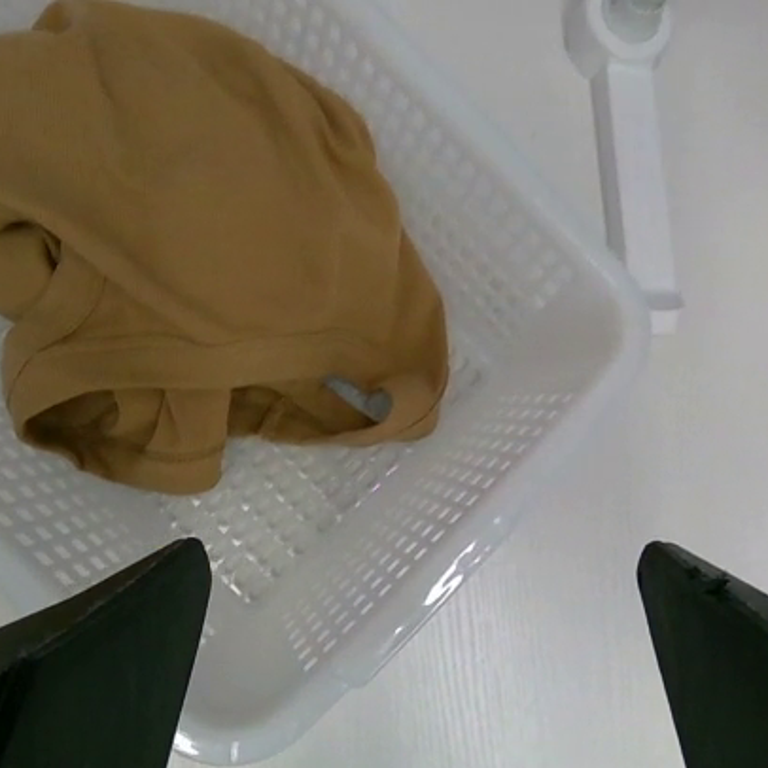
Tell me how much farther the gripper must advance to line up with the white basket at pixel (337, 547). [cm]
Approximately 12.4 centimetres.
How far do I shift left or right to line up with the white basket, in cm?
Left 5.0 centimetres.
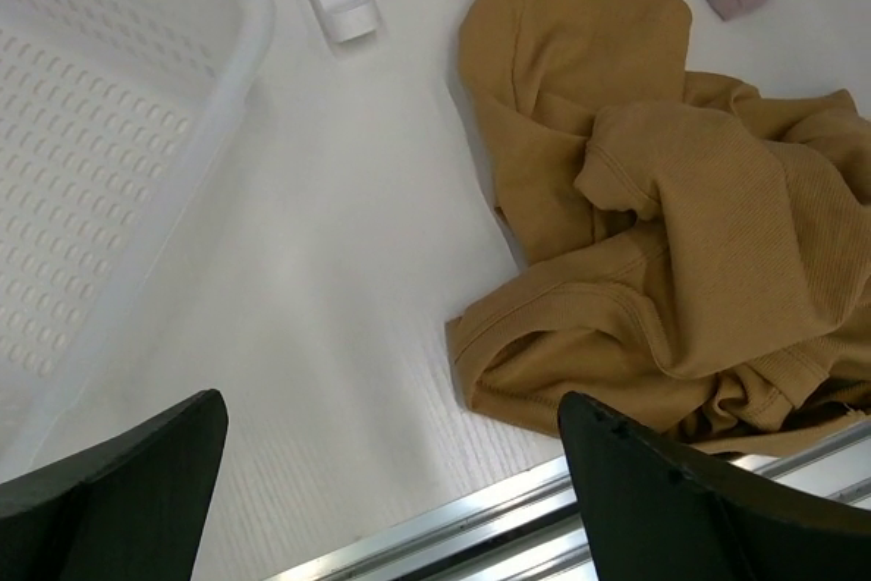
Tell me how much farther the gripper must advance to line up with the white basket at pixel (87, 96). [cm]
Approximately 24.0 centimetres.
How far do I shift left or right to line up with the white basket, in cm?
Left 18.6 centimetres.
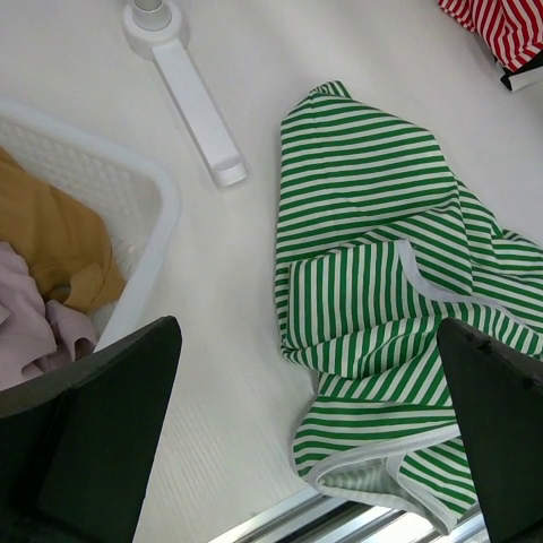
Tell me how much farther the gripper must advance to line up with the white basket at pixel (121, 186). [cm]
Approximately 18.3 centimetres.
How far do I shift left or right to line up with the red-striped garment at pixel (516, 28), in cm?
Right 19.2 centimetres.
